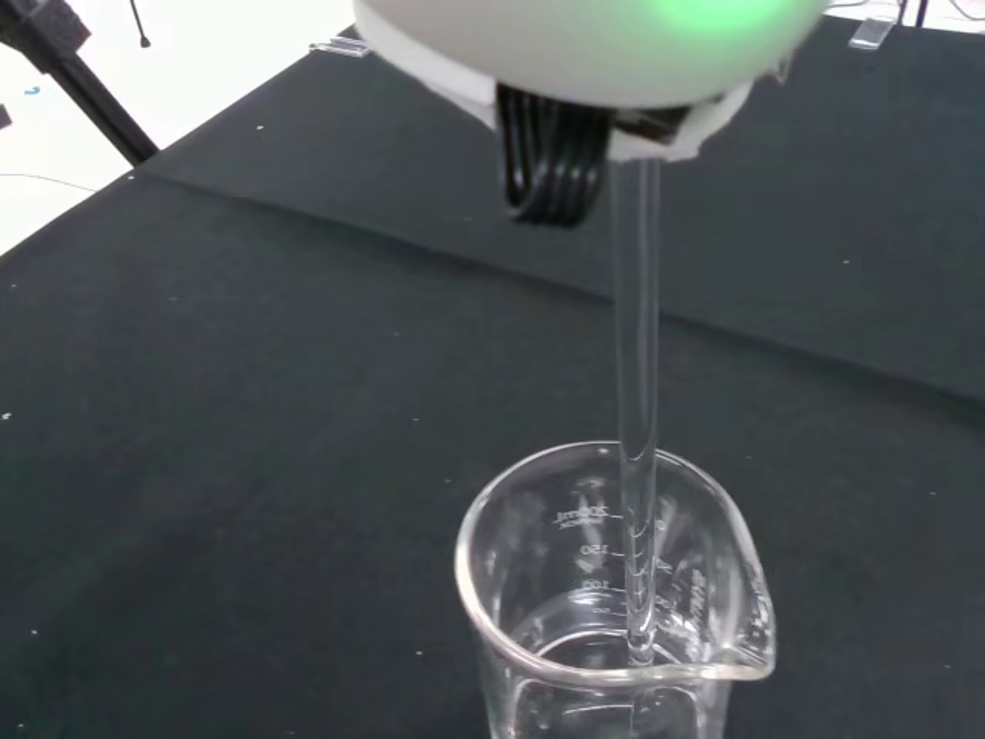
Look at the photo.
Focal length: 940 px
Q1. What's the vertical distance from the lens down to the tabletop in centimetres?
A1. 27.3 cm.

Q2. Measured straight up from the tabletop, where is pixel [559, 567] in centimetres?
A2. 5.8 cm.

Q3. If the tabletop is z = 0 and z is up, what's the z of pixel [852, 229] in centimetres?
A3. 0.0 cm.

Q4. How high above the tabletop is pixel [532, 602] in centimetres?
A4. 4.9 cm.

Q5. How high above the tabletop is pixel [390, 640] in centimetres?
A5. 0.0 cm.

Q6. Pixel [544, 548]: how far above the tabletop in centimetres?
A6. 6.9 cm.

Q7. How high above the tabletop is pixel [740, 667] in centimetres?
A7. 9.6 cm.

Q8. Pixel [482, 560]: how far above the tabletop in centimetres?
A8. 8.9 cm.

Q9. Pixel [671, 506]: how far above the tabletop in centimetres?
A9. 8.6 cm.

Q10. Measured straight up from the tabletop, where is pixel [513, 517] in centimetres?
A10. 8.6 cm.

